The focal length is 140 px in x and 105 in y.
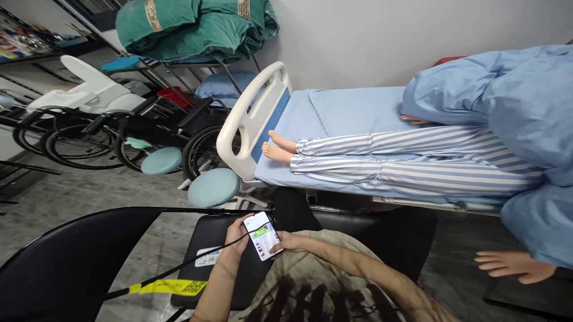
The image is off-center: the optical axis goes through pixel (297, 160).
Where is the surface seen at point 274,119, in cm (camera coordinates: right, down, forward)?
(-13.0, -30.8, 78.0)

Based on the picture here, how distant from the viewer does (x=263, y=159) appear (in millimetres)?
664

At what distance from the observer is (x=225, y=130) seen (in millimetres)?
469

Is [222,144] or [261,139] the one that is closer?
[222,144]

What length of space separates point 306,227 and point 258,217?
45.5 cm

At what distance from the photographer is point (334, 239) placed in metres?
0.447

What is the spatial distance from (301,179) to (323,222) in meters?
0.249

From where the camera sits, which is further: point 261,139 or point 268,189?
point 268,189

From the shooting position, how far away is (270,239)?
0.436m

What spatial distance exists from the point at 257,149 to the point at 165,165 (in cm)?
73.3

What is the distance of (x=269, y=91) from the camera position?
69.1 cm

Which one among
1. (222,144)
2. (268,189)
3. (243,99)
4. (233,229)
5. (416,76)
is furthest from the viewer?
(268,189)

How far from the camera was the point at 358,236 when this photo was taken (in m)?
0.531

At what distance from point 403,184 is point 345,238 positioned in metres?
0.310

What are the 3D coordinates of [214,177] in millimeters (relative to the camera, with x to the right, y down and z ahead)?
(-464, 120, 780)

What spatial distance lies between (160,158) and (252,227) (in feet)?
3.260

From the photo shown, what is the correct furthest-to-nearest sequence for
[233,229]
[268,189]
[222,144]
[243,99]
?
[268,189] > [243,99] > [222,144] > [233,229]

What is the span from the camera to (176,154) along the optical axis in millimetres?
960

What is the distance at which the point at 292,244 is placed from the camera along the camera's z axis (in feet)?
1.322

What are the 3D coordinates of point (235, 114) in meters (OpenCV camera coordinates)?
(-0.217, -0.217, 0.491)

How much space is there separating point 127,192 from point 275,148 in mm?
1809

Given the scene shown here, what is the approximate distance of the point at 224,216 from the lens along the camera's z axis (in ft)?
2.313
